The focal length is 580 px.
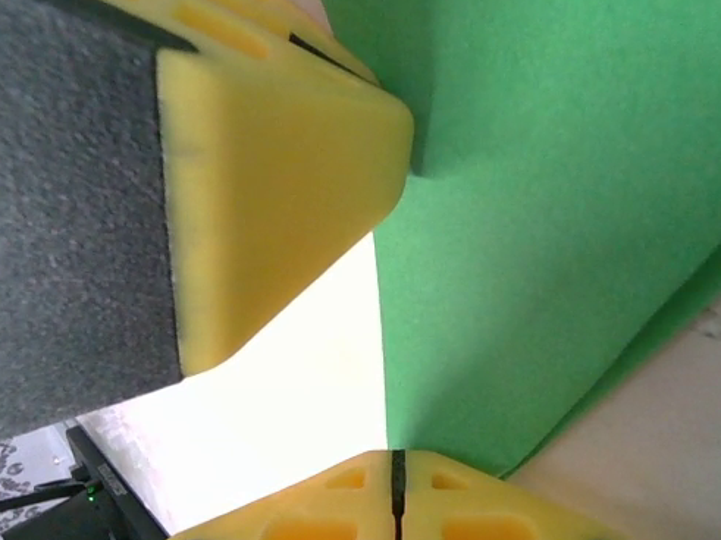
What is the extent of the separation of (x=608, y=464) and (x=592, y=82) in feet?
0.161

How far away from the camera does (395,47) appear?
0.080 meters

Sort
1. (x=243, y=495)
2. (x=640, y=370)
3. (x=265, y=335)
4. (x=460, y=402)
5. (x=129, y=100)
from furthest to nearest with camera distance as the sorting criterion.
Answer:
(x=243, y=495), (x=265, y=335), (x=460, y=402), (x=640, y=370), (x=129, y=100)

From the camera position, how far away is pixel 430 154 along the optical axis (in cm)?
8.1

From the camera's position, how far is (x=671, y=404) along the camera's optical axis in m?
0.065

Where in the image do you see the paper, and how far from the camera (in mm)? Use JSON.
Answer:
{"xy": [589, 125], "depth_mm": 62}

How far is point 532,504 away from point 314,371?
6.8 centimetres

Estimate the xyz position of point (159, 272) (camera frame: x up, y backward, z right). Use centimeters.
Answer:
(0.0, -5.6, -1.9)

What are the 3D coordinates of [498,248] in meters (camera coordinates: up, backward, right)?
(0.003, -0.077, 0.019)

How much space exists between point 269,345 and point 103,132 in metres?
0.101

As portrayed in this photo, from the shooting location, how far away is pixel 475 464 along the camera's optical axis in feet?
0.309

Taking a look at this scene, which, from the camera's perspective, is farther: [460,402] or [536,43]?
[460,402]

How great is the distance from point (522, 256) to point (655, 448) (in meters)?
0.029

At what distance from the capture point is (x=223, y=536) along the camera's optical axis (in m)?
0.067

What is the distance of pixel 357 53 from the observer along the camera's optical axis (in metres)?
0.087

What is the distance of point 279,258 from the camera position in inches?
2.56

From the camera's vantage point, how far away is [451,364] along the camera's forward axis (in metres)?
0.092

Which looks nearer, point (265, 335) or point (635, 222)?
point (635, 222)
